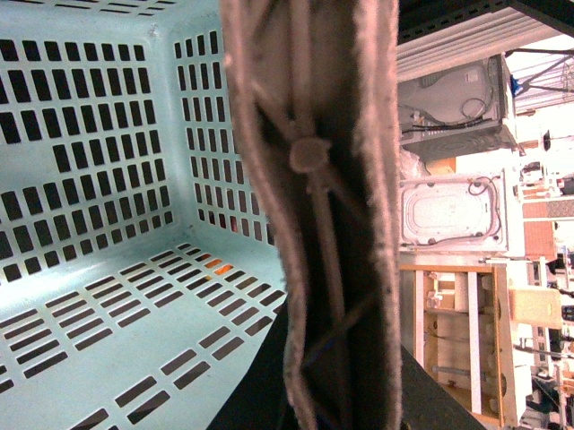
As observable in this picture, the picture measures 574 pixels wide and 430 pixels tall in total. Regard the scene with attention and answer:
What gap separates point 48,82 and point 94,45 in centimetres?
4.4

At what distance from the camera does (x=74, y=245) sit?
0.970 ft

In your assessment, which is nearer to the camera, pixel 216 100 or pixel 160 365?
pixel 160 365

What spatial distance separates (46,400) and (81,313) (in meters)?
0.072

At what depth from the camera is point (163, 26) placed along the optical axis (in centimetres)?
29.2

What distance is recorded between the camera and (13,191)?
26.3 cm

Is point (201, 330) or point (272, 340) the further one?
point (201, 330)

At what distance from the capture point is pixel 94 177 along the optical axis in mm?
294

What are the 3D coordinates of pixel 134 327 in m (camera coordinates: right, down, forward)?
(-0.110, 0.078, 0.257)

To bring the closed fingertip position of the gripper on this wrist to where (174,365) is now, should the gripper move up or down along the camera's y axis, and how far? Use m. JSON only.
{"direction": "down", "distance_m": 0.073}

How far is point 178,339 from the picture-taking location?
25.0cm

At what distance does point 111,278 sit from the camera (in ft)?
1.017

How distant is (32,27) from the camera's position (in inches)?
9.69

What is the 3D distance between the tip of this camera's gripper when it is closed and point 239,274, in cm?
21.5

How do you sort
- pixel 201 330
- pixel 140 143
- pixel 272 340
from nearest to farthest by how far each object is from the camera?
pixel 272 340, pixel 201 330, pixel 140 143

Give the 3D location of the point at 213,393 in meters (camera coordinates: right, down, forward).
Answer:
(-0.013, 0.031, 0.064)

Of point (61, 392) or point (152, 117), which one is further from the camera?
point (152, 117)

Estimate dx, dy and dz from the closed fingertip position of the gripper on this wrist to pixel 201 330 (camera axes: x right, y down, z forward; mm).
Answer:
(-70, 58, 156)

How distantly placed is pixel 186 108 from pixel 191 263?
14.0 centimetres

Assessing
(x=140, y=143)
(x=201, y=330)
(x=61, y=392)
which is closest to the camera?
(x=61, y=392)

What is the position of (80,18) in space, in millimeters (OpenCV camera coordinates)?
(-151, -147, 259)

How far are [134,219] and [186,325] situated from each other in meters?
0.121

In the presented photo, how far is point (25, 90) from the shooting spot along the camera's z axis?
9.89 inches

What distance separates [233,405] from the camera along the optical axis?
0.245ft

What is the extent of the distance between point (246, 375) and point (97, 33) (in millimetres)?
290

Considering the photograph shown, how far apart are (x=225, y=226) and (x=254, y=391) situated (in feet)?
0.900
